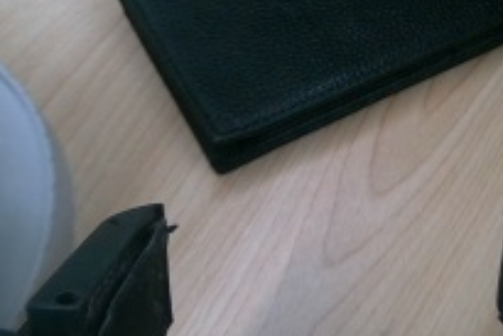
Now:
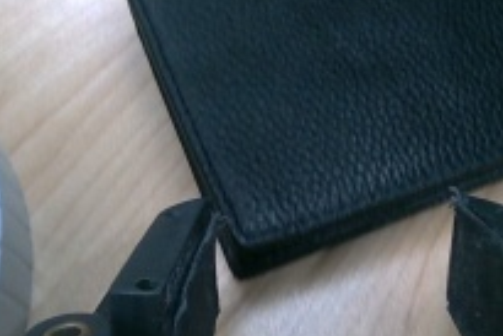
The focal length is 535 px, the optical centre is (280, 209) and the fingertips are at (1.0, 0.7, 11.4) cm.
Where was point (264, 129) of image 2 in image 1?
[225, 67]
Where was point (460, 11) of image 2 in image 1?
out of view
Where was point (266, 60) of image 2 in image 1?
[222, 20]
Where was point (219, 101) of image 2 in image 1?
[192, 51]
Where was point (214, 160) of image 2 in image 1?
[192, 90]
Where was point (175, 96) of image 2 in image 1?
[159, 52]
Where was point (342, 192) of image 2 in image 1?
[282, 102]
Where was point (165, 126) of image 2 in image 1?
[154, 78]
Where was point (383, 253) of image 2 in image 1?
[319, 148]
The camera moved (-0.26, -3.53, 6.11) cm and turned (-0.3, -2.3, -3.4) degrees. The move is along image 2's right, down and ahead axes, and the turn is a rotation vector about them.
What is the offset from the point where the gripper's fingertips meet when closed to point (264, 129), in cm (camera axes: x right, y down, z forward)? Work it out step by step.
Match in image 1: (225, 67)
Lens distortion: small
Without the rotation = (225, 67) rotated by (0.3, 2.3, 3.4) degrees = (255, 62)
Disparity in y = 62 - 129 = -67 px
Pixels from centre = 62 - 209 = -147 px
Depth = (focal length * move down - pixels from centre * move ahead) / disparity = (535 * (-3.53) - (-147) * 6.11) / (-67) = (-1888.55 - (-898.17)) / (-67) = -990.38 / (-67) = 14.8 cm
Right of the camera = (x - centre x) * depth / focal length = (264 - 280) * 14.8 / 535 = -0.4 cm
Down from the camera = (y - centre y) * depth / focal length = (129 - 209) * 14.8 / 535 = -2.2 cm
From the fingertips = (right, down, depth) - fingertips = (-0.4, -2.2, 14.8) - (1.0, 0.7, 11.4) = (-1.4, -2.9, 3.4) cm
Is that point where the fingertips would close? no
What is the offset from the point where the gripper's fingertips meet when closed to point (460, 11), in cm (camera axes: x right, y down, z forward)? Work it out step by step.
Match in image 1: out of view, so can't triangulate
Depth: about 15.8 cm
Right of the camera = (x - centre x) * depth / focal length = (460 - 280) * 15.8 / 535 = 5.3 cm
Down from the camera = (y - centre y) * depth / focal length = (11 - 209) * 15.8 / 535 = -5.8 cm
From the fingertips = (right, down, depth) - fingertips = (5.3, -5.8, 15.8) - (1.0, 0.7, 11.4) = (4.3, -6.5, 4.4) cm
Is that point where the fingertips would close? no
